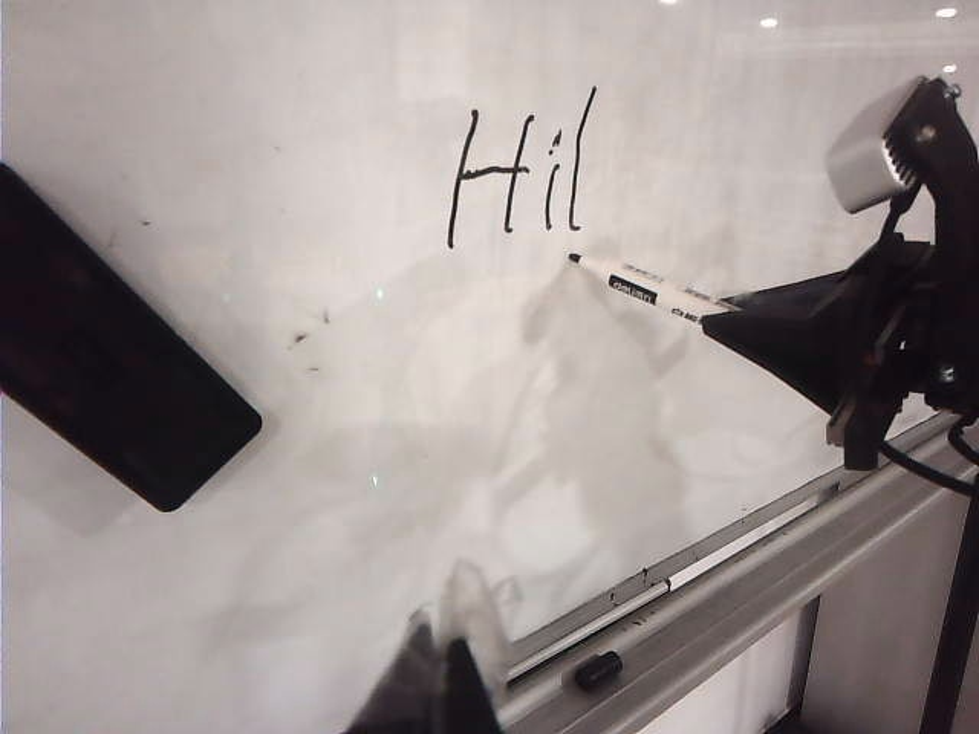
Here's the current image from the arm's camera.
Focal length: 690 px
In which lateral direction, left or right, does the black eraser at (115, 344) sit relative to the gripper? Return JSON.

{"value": "left"}

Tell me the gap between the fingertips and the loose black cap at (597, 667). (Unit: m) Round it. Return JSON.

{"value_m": 0.42}

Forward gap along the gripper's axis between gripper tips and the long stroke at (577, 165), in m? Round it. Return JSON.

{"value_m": 0.31}

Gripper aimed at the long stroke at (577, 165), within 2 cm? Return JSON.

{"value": false}

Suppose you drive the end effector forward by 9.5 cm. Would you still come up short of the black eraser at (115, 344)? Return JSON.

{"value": true}

